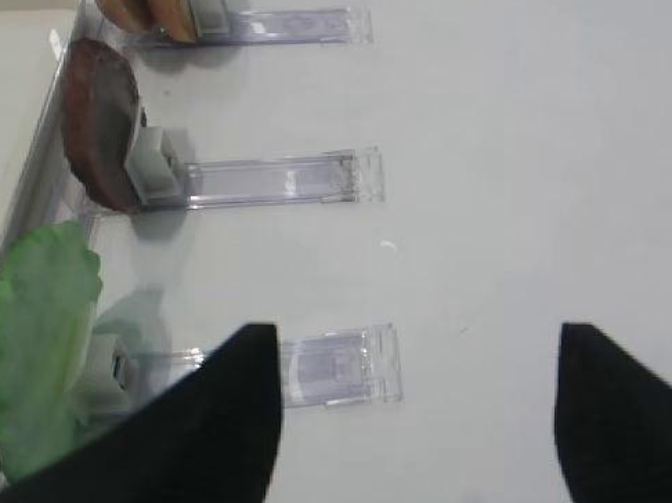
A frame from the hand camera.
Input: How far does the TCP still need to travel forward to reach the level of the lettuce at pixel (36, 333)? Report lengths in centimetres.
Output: 12.4 cm.
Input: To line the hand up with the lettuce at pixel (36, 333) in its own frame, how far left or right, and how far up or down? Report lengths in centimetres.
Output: Left: 14.6 cm, then down: 6.6 cm.
